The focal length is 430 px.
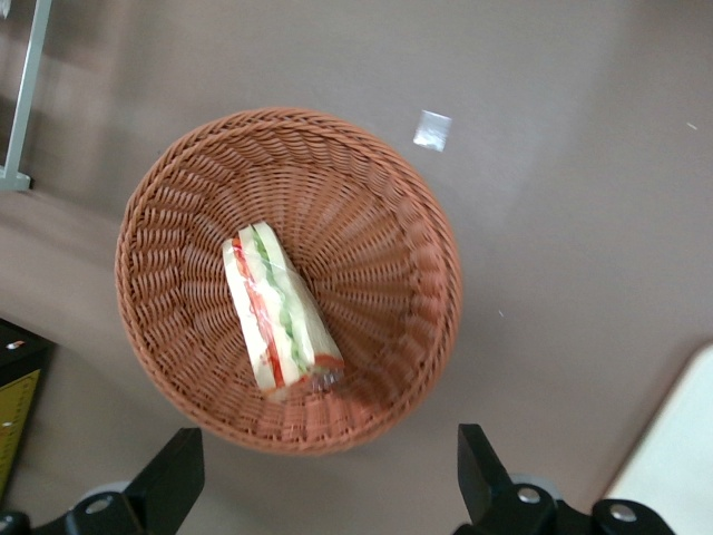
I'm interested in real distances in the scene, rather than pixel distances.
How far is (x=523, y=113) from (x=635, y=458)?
34.0 cm

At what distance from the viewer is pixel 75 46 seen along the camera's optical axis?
0.395m

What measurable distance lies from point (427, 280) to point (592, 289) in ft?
0.510

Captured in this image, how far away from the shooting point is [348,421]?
38.4cm

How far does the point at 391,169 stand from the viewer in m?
0.331

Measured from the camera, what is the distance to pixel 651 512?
9.2 cm

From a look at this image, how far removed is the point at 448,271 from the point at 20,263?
42.6 cm

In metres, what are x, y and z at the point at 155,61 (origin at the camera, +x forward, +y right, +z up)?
(0.391, -0.186, 0.193)

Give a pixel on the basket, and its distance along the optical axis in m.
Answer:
(379,201), 0.384 m

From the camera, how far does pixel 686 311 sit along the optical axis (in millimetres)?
387

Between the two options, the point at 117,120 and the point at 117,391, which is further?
the point at 117,391

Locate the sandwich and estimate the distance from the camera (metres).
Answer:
(280, 313), 0.321 metres

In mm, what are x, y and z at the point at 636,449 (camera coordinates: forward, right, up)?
(410, 264, -168)

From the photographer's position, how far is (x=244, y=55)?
383 mm

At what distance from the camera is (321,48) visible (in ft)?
1.237

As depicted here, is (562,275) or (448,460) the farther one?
(448,460)

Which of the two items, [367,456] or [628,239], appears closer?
[628,239]

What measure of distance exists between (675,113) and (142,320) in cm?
49.1

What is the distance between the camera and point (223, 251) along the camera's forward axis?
0.391m
